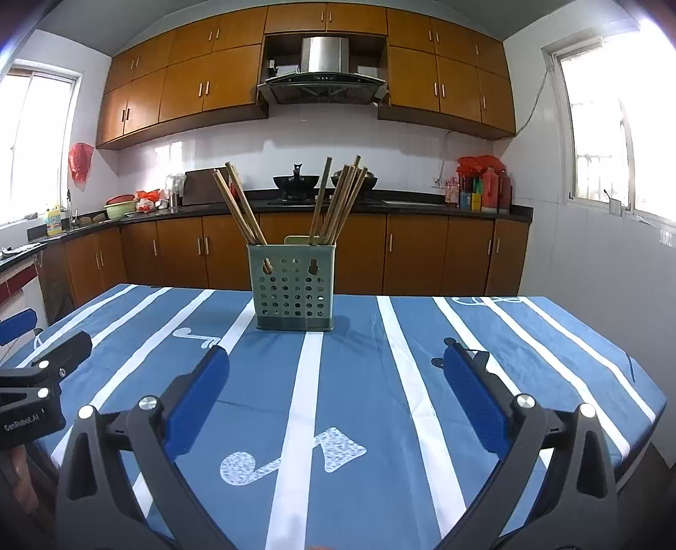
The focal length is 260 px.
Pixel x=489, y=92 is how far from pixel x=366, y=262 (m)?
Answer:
Close to 1.750 metres.
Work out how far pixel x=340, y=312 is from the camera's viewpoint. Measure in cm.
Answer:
It's roughly 49.1 centimetres from the lens.
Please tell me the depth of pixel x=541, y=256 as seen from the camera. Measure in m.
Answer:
It's roughly 1.477 metres from the lens.
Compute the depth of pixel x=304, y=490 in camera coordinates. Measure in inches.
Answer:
I'd say 6.3 inches.
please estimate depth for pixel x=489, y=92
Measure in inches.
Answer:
Close to 56.3 inches.
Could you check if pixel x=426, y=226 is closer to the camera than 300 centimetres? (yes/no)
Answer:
yes
